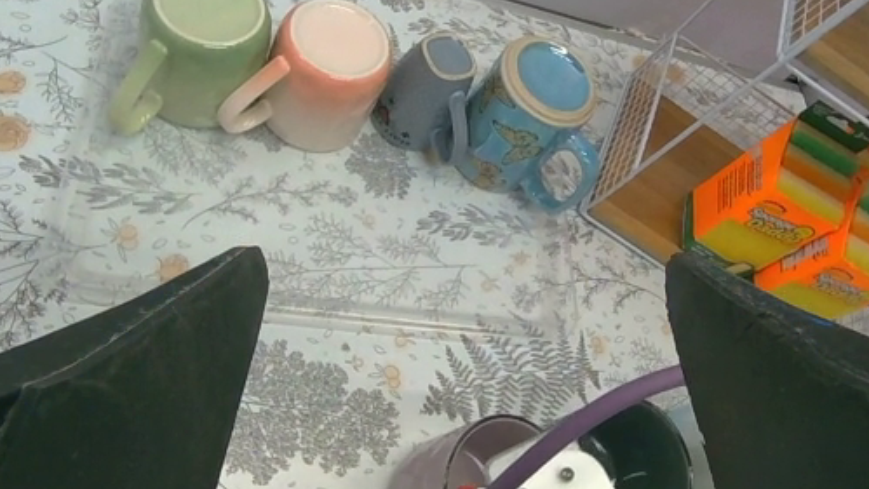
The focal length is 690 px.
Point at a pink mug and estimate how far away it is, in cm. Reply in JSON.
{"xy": [319, 84], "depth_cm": 46.8}
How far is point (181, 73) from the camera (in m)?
0.45
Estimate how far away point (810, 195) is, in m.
0.56
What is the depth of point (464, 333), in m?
0.52
